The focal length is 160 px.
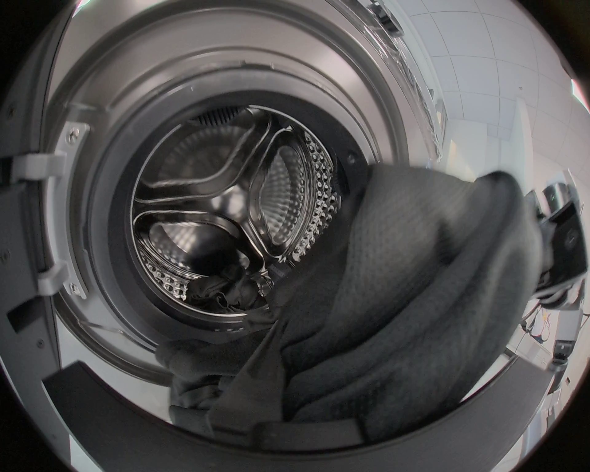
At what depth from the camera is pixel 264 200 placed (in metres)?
0.43

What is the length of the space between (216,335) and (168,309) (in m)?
0.07

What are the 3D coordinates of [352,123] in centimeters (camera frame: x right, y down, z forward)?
(5.7, -10.9, 13.2)

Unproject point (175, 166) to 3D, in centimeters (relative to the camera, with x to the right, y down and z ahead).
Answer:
(-26.6, -15.6, 29.2)

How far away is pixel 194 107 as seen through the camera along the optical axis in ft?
0.26

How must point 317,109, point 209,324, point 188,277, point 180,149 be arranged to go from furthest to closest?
point 188,277, point 180,149, point 209,324, point 317,109

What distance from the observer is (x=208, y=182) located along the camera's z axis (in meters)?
0.33

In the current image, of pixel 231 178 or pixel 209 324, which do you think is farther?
pixel 231 178

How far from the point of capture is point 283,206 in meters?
0.49

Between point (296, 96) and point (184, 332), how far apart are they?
0.878 feet

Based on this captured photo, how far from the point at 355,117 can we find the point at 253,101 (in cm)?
9.8

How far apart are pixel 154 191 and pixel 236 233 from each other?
0.23 meters

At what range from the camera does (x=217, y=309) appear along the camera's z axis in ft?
0.75

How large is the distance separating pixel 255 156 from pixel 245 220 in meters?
0.17

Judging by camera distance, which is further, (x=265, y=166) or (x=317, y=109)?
(x=265, y=166)

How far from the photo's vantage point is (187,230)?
35.7 cm

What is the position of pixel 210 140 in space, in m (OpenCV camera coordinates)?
(-0.192, -0.218, 0.309)

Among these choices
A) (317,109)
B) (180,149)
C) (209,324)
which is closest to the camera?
(317,109)

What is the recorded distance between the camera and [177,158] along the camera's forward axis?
28.7 cm

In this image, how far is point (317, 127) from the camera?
0.14 metres

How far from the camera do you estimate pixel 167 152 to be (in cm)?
27.2

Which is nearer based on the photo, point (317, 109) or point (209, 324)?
point (317, 109)

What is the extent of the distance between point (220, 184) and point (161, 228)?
7.29 inches
